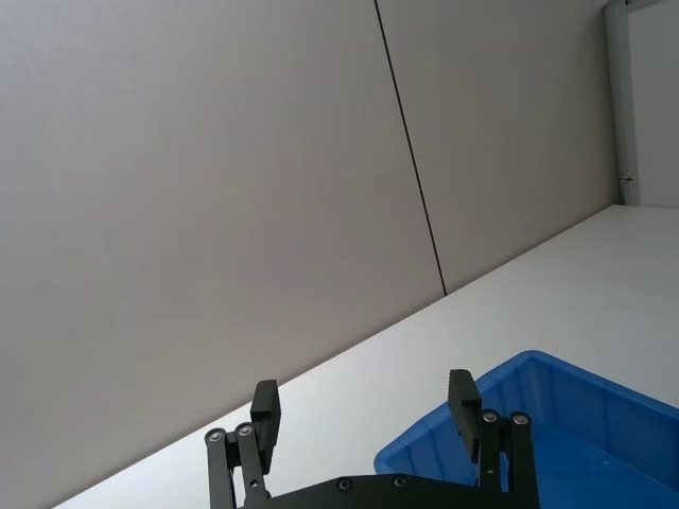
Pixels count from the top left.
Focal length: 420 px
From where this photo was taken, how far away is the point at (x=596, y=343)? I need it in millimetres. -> 458 millimetres.
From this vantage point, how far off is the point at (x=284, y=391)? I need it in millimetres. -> 529 millimetres.
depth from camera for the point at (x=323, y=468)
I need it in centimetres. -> 39.5 centimetres.
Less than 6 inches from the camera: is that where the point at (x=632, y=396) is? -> No.
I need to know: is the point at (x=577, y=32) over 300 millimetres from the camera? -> Yes.
